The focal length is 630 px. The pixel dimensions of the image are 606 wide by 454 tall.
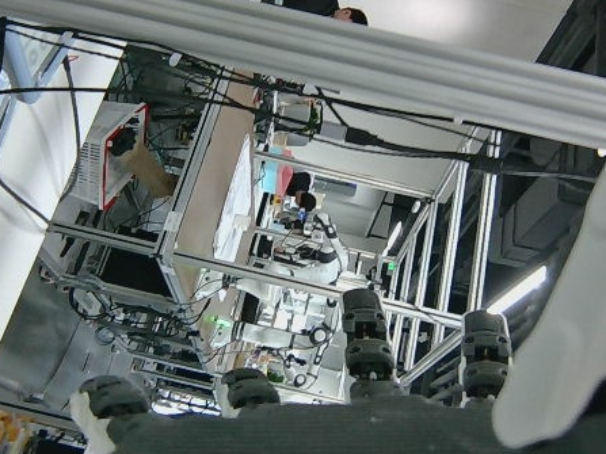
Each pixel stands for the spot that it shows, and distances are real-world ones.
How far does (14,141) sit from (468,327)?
3.232ft

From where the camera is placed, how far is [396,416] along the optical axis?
0.377 ft

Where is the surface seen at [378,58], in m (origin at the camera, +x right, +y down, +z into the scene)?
(0.071, -0.158, 0.592)

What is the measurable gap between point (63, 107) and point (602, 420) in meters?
1.270

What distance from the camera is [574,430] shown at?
0.089m

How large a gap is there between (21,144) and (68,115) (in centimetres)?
18.6

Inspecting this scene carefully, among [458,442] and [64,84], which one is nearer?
[458,442]

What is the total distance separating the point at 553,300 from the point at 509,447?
2.4 centimetres

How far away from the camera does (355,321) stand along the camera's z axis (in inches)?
10.30

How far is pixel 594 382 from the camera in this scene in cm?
8.9

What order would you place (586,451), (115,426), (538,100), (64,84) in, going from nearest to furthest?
1. (586,451)
2. (115,426)
3. (538,100)
4. (64,84)

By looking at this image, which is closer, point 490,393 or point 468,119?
point 490,393

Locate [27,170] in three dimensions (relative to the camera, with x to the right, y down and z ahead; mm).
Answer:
(-494, -102, 1135)

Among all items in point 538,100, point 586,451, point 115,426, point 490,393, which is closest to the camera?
point 586,451

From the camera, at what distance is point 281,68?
0.598 metres

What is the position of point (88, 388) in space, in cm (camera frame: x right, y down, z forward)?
(-6.8, 5.1, 19.9)

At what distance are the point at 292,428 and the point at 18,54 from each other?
2.818 feet

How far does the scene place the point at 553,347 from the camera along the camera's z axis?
0.313 ft

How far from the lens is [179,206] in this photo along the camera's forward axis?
7.922 feet

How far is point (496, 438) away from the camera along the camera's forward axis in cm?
10.9

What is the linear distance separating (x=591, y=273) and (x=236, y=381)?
0.159 meters

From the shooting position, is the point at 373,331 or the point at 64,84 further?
the point at 64,84

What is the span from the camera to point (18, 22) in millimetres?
632
